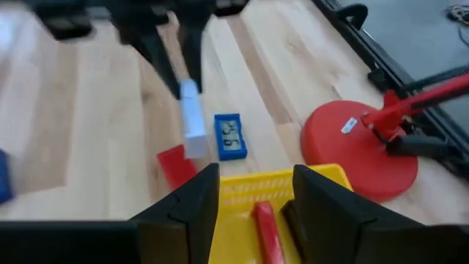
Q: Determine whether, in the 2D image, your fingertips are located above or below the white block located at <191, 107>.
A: below
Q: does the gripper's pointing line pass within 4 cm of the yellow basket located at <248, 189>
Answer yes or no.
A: no
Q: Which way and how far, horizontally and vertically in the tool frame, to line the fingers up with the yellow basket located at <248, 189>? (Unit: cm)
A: right 0.2 cm and down 8.1 cm
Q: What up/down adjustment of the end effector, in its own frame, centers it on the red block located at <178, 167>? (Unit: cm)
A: down 7.5 cm
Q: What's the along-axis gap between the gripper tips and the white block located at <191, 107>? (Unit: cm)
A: 10.0 cm
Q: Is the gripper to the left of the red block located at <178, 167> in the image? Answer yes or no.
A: no
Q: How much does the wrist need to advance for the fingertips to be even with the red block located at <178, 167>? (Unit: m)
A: 0.144 m
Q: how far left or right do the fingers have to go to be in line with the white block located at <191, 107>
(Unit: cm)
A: left 4.7 cm
